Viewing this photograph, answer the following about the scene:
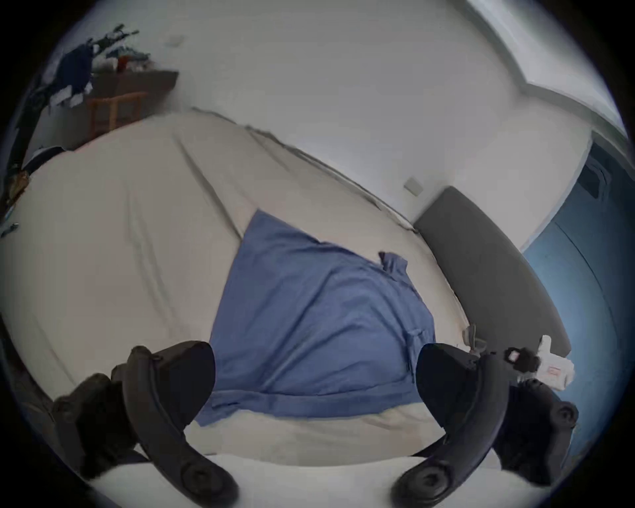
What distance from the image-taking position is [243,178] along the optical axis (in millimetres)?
590

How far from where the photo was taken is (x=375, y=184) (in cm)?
132.7

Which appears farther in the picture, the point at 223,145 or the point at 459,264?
the point at 459,264

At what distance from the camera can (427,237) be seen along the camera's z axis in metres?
1.364

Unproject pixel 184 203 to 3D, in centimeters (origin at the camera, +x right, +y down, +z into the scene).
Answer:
(-32.5, -12.5, 37.4)

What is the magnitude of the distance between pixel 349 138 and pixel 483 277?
1225 mm

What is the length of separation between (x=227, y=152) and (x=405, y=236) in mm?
1140

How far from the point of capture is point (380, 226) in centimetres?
101.5

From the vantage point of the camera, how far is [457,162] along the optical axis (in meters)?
1.127

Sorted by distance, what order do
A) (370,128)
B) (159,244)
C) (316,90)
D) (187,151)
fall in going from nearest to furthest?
1. (159,244)
2. (187,151)
3. (316,90)
4. (370,128)

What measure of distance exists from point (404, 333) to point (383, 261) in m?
0.306

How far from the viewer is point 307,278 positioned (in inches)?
17.16

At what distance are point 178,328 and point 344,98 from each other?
1.350 meters

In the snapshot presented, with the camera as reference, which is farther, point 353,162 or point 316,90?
point 353,162

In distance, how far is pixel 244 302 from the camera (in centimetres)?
31.6

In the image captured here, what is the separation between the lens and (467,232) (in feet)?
3.335

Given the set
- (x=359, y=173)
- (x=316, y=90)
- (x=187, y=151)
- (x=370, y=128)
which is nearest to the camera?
(x=187, y=151)

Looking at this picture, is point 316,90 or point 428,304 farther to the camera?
point 316,90

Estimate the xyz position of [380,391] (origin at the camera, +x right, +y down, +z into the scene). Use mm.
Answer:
(134, 294, 320)

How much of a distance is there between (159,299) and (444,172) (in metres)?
1.768

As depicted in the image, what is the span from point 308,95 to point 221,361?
1.339 meters

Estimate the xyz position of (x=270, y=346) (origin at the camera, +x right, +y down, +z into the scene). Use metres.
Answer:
(-0.080, 0.155, 0.286)

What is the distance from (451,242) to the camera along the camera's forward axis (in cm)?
112.8
